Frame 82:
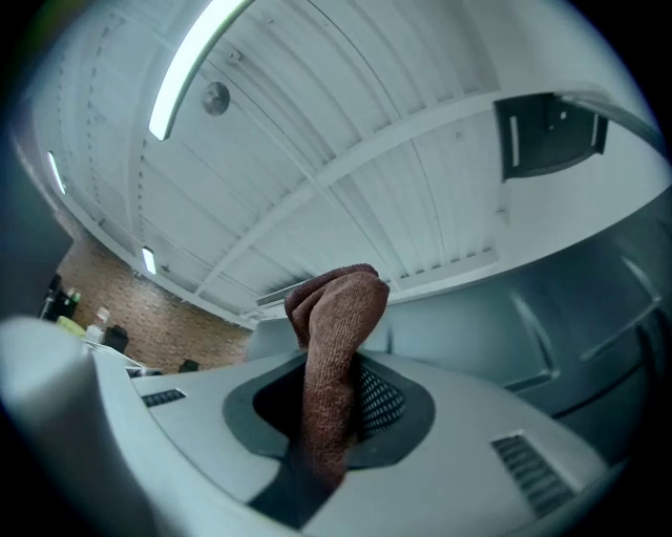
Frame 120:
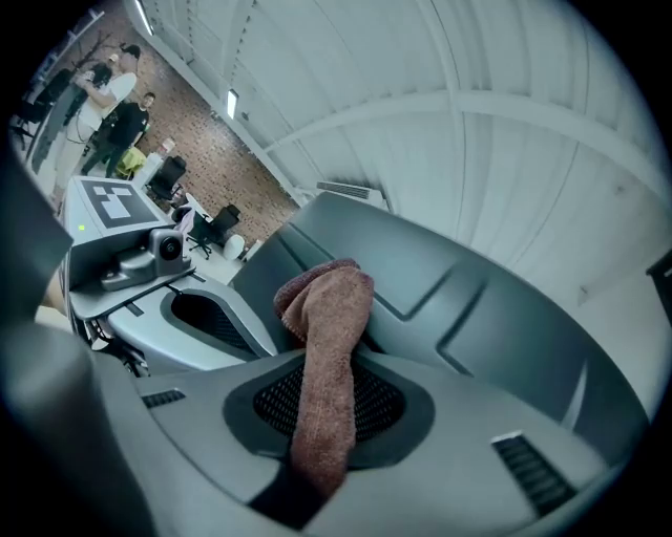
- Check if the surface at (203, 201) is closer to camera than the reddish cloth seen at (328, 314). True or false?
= false
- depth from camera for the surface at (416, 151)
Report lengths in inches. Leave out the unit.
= 44.0
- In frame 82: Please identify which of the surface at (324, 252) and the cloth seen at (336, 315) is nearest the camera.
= cloth seen at (336, 315)
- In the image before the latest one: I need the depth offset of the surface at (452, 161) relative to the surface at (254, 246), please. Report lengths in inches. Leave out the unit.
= -38.1
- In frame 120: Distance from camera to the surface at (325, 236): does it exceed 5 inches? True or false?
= true
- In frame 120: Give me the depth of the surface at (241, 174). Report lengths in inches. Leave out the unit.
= 125.5
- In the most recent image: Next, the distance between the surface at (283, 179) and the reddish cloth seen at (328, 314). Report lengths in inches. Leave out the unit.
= 179.0
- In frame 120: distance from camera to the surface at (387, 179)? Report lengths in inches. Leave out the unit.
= 66.2
